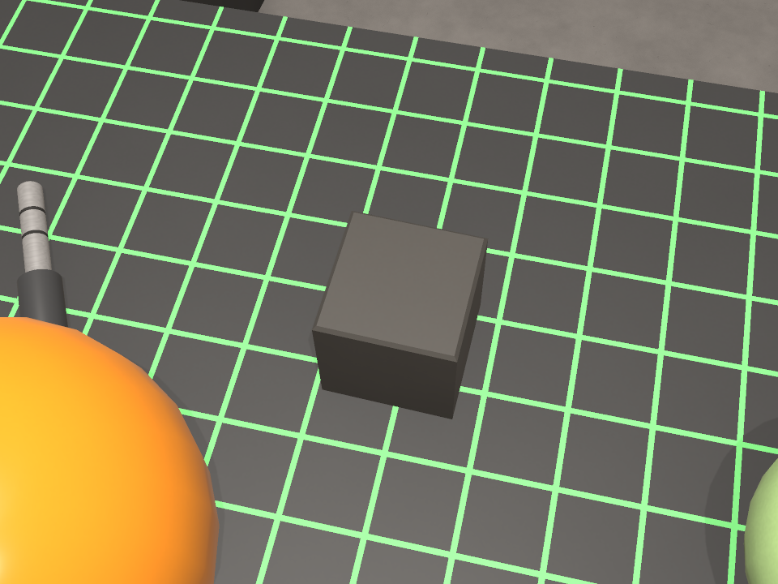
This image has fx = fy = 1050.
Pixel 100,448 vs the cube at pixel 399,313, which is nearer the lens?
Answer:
Pixel 100,448.
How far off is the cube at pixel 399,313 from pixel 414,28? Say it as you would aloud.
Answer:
One hundred twenty-six centimetres.
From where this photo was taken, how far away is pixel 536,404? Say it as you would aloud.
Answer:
Twenty-five centimetres.
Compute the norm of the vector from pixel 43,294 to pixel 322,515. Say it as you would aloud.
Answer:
Nine centimetres.
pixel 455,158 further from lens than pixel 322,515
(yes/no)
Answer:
Yes.
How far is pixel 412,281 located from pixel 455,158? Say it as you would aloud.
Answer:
Seven centimetres.
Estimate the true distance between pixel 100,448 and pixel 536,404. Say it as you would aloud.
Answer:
Eleven centimetres.
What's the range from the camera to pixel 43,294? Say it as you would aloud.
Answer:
Twenty-five centimetres.
